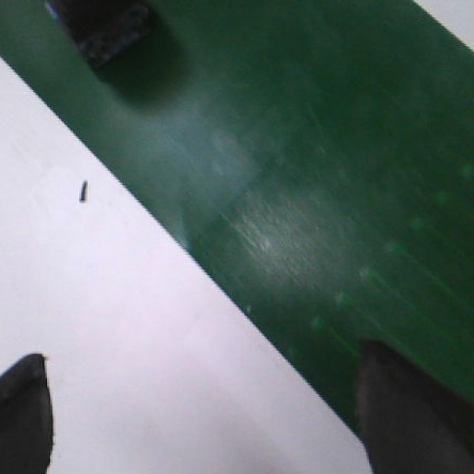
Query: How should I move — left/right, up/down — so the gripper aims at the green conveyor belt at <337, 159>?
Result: Right by 2.4 in, then up by 1.0 in.
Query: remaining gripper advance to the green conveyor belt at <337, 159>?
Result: 5.1 in.
